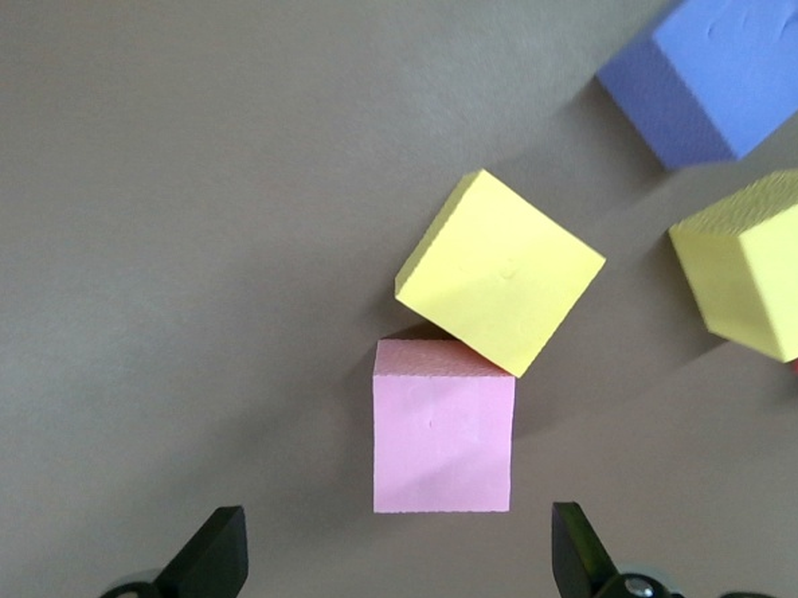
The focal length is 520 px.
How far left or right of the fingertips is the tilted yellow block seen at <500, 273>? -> Right: 38 mm
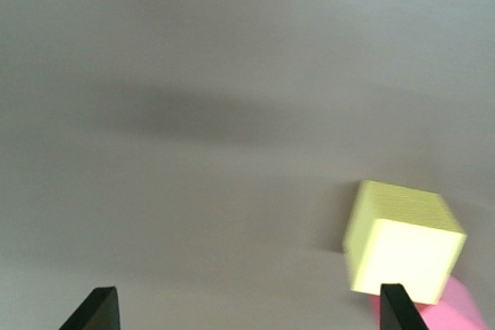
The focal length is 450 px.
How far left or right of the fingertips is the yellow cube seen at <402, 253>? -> Right: 98 mm
